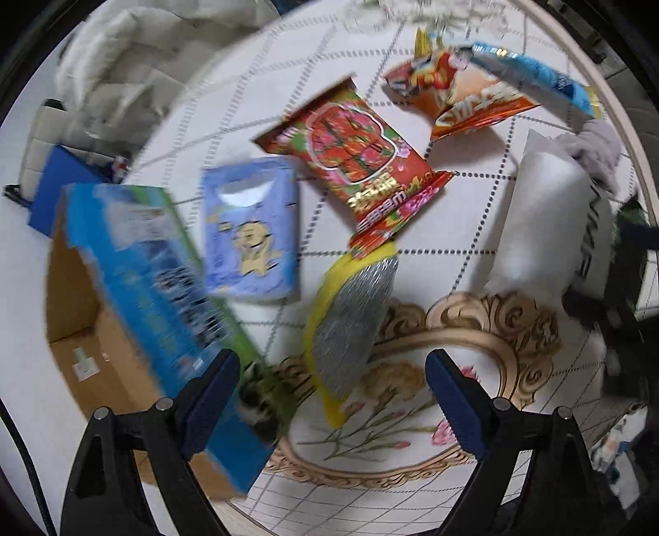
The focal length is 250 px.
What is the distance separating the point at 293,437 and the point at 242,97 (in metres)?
0.38

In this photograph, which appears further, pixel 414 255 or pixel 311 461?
pixel 311 461

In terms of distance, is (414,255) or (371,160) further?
(414,255)

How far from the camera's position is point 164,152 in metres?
0.22

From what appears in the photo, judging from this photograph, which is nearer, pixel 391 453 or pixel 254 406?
pixel 254 406

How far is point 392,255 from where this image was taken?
172 millimetres

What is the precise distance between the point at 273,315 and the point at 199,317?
6.9 centimetres

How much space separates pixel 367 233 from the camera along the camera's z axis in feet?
0.55

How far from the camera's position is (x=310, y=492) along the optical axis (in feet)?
0.92

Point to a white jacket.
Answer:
[124, 74]

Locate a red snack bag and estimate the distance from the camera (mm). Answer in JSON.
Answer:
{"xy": [354, 153], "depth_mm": 157}

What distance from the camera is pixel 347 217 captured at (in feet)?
0.64

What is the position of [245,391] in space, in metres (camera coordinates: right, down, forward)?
(-0.072, 0.092, 0.187)

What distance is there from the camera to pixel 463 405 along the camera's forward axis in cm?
6.9

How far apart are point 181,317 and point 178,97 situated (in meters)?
0.26

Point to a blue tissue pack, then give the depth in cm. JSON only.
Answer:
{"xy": [251, 227], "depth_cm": 18.0}

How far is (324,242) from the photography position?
204 millimetres

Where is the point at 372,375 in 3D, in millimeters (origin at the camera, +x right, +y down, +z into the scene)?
(37, 88, 219)

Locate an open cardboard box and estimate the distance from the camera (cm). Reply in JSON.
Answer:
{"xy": [136, 289], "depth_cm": 14.3}

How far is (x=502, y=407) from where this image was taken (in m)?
0.06

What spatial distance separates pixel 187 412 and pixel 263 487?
1.281 ft
